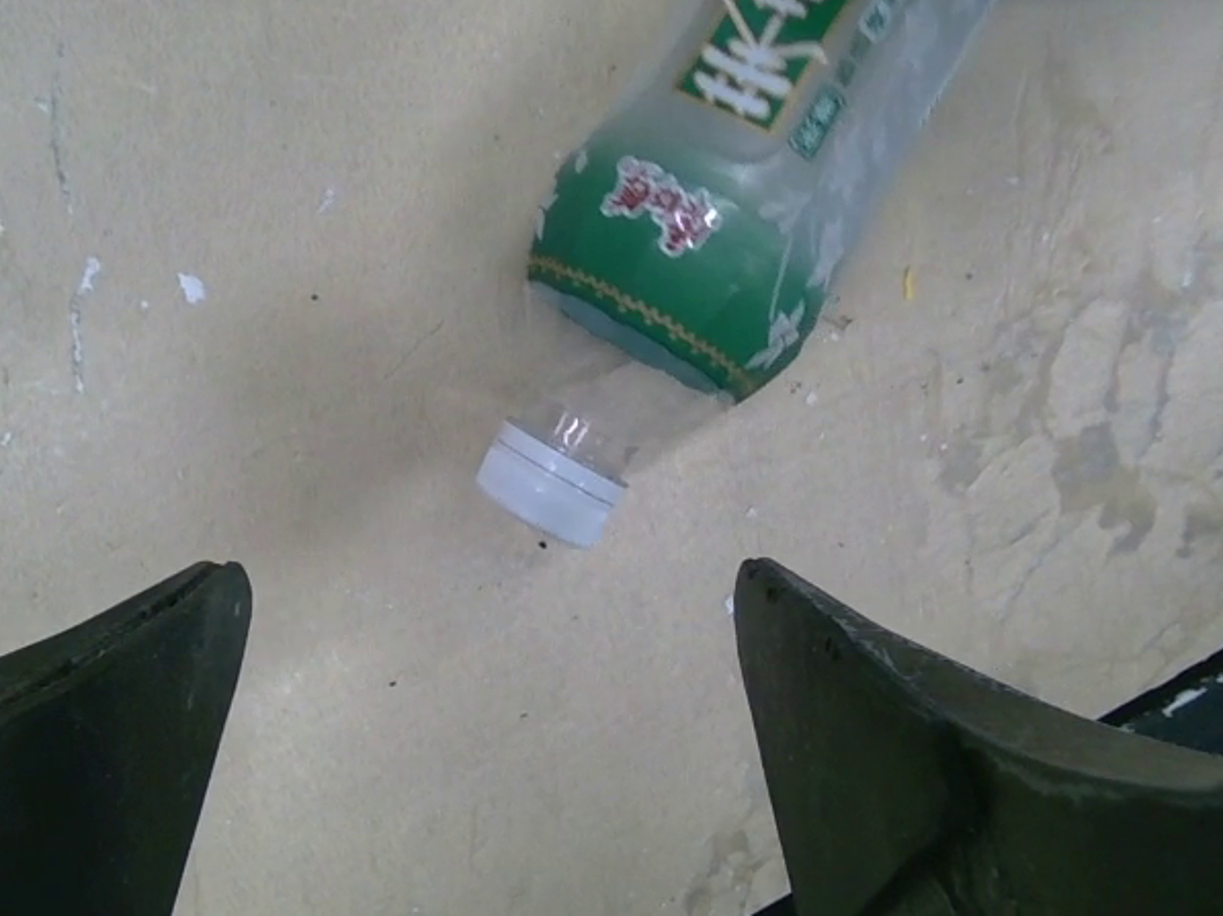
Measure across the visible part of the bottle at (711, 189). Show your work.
True size ≈ 5.4 cm
Edges: (598, 125), (839, 261)
Size in pixels = √((839 - 598)² + (261 - 125)²) = 277 px
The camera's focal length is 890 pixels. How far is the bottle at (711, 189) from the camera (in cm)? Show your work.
Distance from the camera = focal length × true size / size in pixels = 890 × 5.4 / 277 = 17.4 cm
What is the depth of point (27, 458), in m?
0.20
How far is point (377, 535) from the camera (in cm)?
22.2
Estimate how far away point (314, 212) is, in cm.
20.6
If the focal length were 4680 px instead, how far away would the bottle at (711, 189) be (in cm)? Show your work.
Distance from the camera = focal length × true size / size in pixels = 4680 × 5.4 / 277 = 91.2 cm
